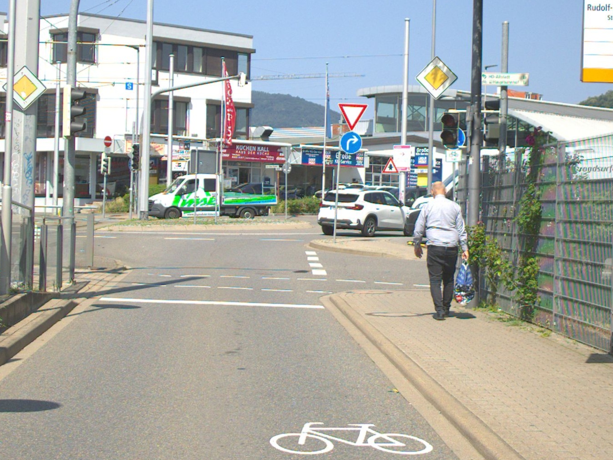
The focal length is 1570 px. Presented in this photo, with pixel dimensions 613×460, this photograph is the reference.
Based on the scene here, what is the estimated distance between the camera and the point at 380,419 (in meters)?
10.7

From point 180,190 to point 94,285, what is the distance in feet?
164

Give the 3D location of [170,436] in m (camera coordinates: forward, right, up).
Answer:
(9.90, -0.86, -1.30)

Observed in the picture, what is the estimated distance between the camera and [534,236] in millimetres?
19255

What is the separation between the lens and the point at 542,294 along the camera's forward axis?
17956 mm

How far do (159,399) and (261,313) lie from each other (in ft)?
26.8

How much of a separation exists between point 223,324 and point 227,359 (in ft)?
12.6

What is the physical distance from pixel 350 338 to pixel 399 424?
644cm

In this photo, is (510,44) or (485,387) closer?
(485,387)

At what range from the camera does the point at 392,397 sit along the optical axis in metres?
12.1

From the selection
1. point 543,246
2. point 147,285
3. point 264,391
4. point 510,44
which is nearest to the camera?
point 264,391

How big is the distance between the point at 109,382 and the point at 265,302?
9.44 meters

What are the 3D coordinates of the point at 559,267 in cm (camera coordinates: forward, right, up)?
(1772, 284, -42)

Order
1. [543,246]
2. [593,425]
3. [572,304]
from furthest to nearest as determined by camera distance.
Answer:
[543,246] > [572,304] > [593,425]

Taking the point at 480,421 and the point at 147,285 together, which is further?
the point at 147,285

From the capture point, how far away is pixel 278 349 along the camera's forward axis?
1548 centimetres

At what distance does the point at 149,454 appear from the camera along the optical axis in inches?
362

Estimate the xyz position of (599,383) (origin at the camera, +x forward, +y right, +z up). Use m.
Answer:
(12.42, 2.31, -1.20)

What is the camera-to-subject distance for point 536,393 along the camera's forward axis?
1182 centimetres

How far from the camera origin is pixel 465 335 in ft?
55.0

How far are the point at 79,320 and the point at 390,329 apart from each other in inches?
143

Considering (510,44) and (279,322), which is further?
(510,44)

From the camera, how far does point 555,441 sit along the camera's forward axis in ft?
31.3
